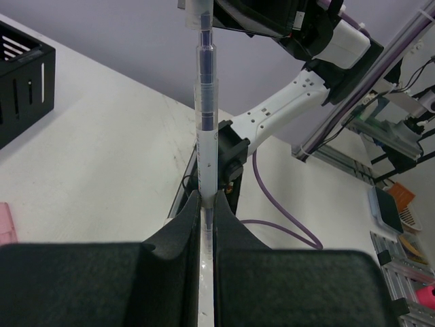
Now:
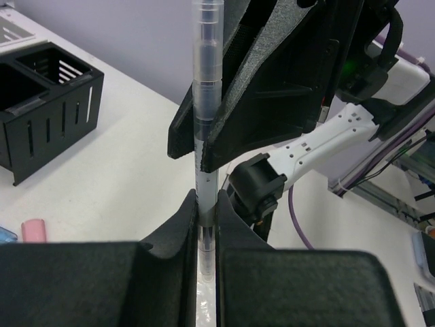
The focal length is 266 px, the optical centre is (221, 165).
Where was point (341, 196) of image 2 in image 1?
[304, 161]
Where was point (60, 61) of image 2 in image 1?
[3, 37]
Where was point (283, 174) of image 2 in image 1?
[246, 138]
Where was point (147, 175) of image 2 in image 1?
[113, 153]
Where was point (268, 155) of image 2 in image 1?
[231, 122]
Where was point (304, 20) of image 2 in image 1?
moved
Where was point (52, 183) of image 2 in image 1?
[12, 167]
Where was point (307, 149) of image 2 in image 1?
[267, 114]
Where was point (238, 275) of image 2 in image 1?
on the gripper
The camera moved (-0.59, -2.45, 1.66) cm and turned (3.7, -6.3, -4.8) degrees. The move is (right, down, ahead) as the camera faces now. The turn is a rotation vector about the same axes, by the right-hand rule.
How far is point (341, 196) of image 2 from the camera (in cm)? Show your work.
In image 1: (304, 161)
Lens distortion: small
Corrected for the turn = (304, 161) rotated by (-3.7, 6.3, 4.8) degrees = (337, 187)
Parallax in y = 187 - 196 = -9 px, too small to triangulate
Depth by eye ~ 73.5 cm
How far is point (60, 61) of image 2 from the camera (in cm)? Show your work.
In image 1: (3, 37)
Lens distortion: small
Corrected for the turn = (3, 37) rotated by (-3.7, 6.3, 4.8) degrees = (62, 51)
Parallax in y = 51 - 61 = -10 px
Pixels from centre = 51 - 165 = -114 px
Depth = (focal length * move down - pixels from centre * move ahead) / parallax = (266 * (-2.45) - (-114) * 1.66) / (-10) = (-651.7 - (-189.24)) / (-10) = -462.46 / (-10) = 46.2 cm
